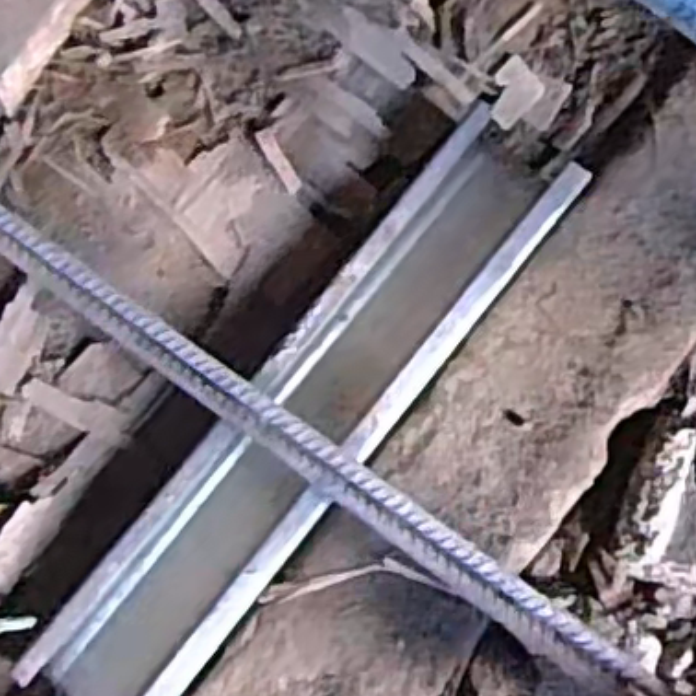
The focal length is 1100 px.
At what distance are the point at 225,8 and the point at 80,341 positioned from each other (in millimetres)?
213

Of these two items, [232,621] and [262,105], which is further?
[262,105]

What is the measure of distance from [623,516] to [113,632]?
28.9cm

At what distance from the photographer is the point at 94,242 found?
630 millimetres

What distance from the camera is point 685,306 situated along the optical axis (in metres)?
0.635

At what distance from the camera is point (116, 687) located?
1.951 feet

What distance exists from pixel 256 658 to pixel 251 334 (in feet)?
0.575

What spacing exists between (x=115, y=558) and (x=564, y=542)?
0.250 meters

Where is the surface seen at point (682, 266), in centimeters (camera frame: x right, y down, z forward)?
(19.1, -4.7, 63.8)

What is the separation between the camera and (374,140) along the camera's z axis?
63.0 cm

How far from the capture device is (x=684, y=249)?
639 millimetres

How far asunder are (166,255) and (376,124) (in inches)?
5.53

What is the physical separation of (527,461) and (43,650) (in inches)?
10.88

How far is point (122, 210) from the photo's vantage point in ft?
2.061

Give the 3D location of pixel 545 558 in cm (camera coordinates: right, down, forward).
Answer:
(11.2, 12.0, 63.0)

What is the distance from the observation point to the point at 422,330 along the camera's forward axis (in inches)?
24.95

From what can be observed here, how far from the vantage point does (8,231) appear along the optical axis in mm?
598

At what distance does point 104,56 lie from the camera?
2.079 ft

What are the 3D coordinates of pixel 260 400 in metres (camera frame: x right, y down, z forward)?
(-0.046, 0.027, 0.573)

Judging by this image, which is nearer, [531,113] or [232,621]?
[232,621]
